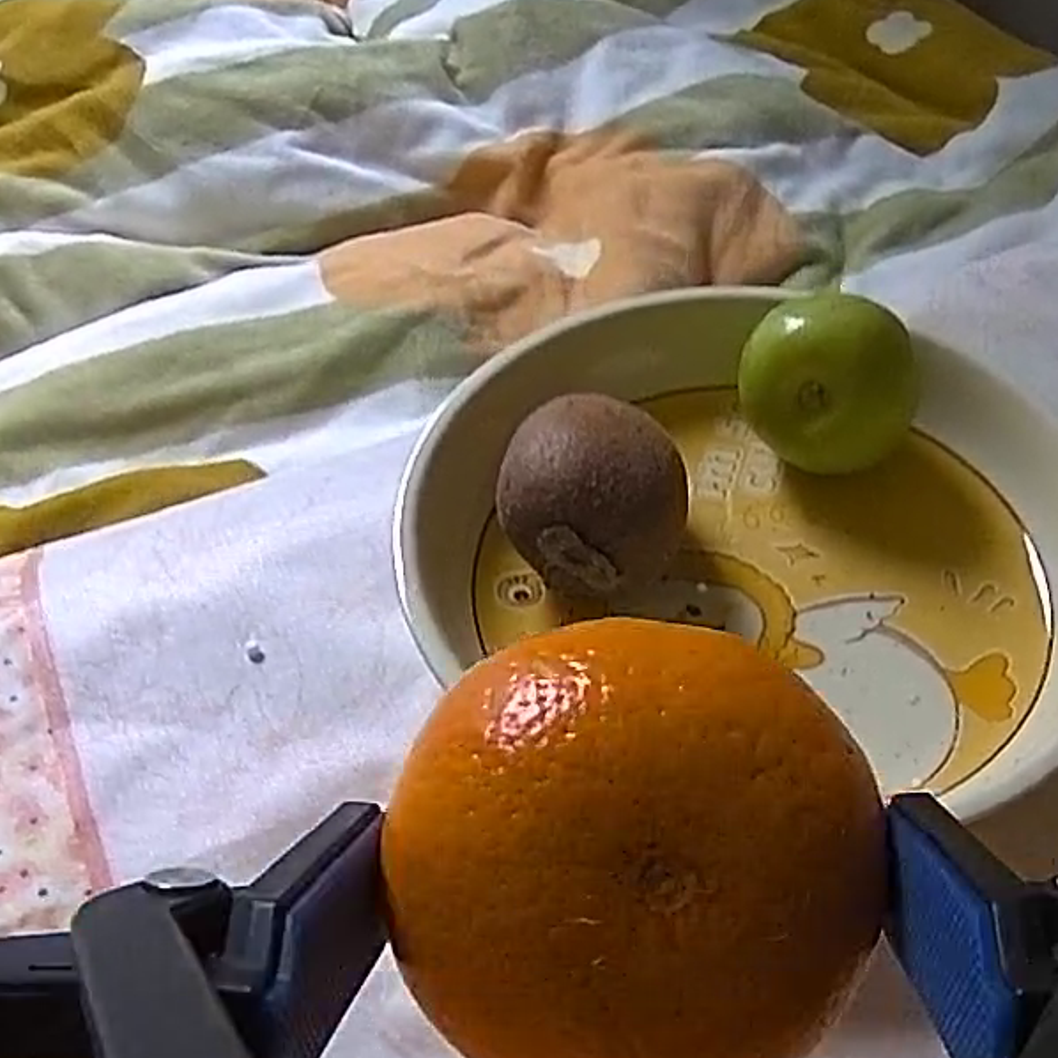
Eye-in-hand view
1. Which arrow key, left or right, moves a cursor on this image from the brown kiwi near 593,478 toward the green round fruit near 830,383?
right
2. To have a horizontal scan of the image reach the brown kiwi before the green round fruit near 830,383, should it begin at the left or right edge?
left
